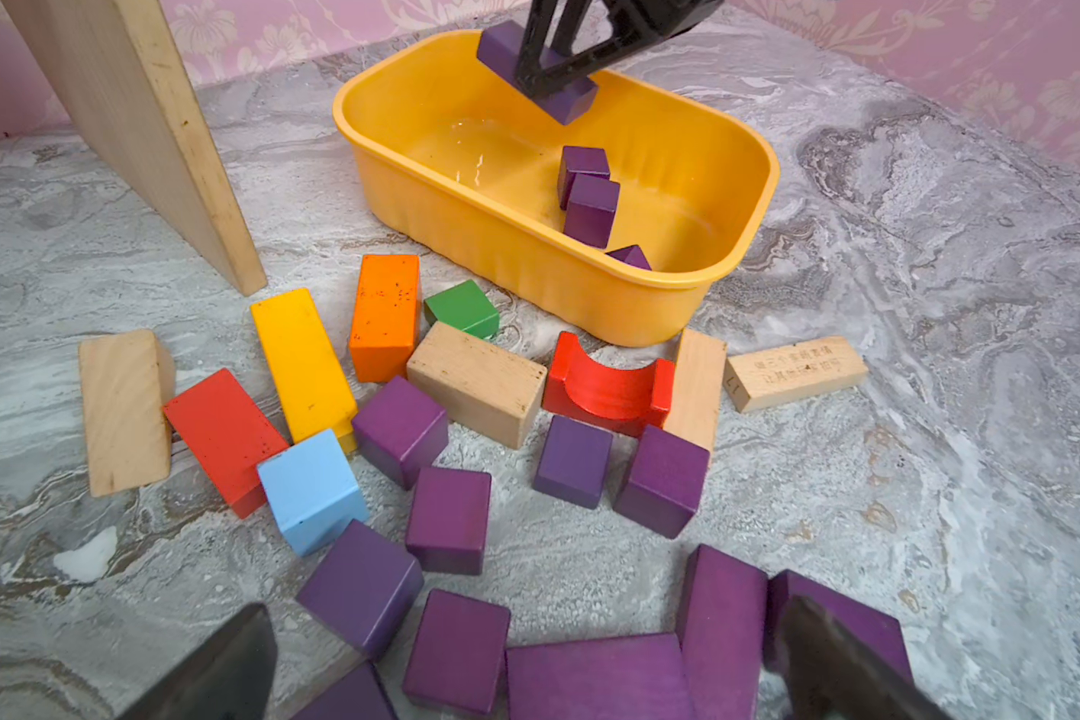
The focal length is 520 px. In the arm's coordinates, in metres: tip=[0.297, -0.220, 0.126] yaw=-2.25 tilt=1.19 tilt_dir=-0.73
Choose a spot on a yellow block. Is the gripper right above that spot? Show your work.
Yellow block: at (318, 404)
Where the gripper would land: (500, 700)
Error right in the picture ≈ -0.085 m
Error up in the picture ≈ 0.106 m
Picture right, in the arm's axes = (cos(yaw), sin(yaw)) = (cos(-2.25), sin(-2.25)) = (-0.628, -0.778)
Picture up, in the arm's axes = (-sin(yaw), cos(yaw)) = (0.778, -0.628)
Move = error right × picture right + error up × picture up = -0.085 × (-0.628, -0.778) + 0.106 × (0.778, -0.628) = (0.136, 0.000) m
New position = tip + move = (0.297, -0.220) + (0.136, 0.000) = (0.433, -0.220) m
Length of the move = √(0.136² + 0.000²) = 0.136 m
Lined up (within 0.02 m)? 0.136 ≥ 0.02, so no
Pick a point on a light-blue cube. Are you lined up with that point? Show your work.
Light-blue cube: at (308, 480)
Where the gripper would land: (500, 700)
Error right in the picture ≈ -0.076 m
Error up in the picture ≈ 0.065 m
Picture right, in the arm's axes = (cos(yaw), sin(yaw)) = (cos(-2.25), sin(-2.25)) = (-0.628, -0.778)
Picture up, in the arm's axes = (-sin(yaw), cos(yaw)) = (0.778, -0.628)
Move = error right × picture right + error up × picture up = -0.076 × (-0.628, -0.778) + 0.065 × (0.778, -0.628) = (0.098, 0.018) m
New position = tip + move = (0.297, -0.220) + (0.098, 0.018) = (0.395, -0.202) m
Length of the move = √(0.098² + 0.018²) = 0.100 m
Lined up (within 0.02 m)? 0.100 ≥ 0.02, so no
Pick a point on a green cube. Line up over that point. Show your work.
Green cube: at (461, 305)
Where the gripper would land: (500, 700)
Error right in the picture ≈ -0.026 m
Error up in the picture ≈ 0.167 m
Picture right, in the arm's axes = (cos(yaw), sin(yaw)) = (cos(-2.25), sin(-2.25)) = (-0.628, -0.778)
Picture up, in the arm's axes = (-sin(yaw), cos(yaw)) = (0.778, -0.628)
Move = error right × picture right + error up × picture up = -0.026 × (-0.628, -0.778) + 0.167 × (0.778, -0.628) = (0.146, -0.085) m
New position = tip + move = (0.297, -0.220) + (0.146, -0.085) = (0.443, -0.305) m
Length of the move = √(0.146² + (-0.085)²) = 0.169 m
Lined up already (within 0.02 m)? 0.169 ≥ 0.02, so no
